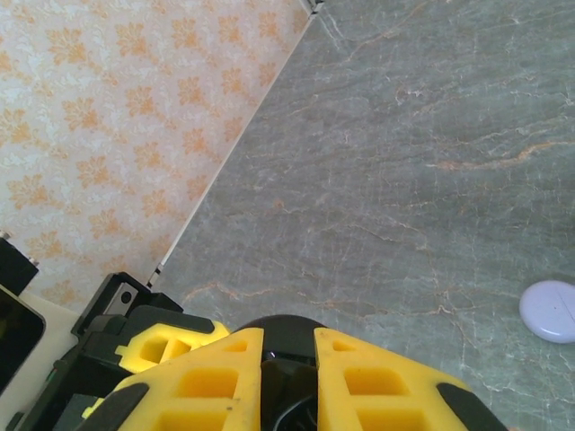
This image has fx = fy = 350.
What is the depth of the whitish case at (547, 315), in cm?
28.0
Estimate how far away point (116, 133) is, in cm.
59.0
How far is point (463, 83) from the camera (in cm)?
43.4
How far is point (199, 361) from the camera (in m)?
0.072
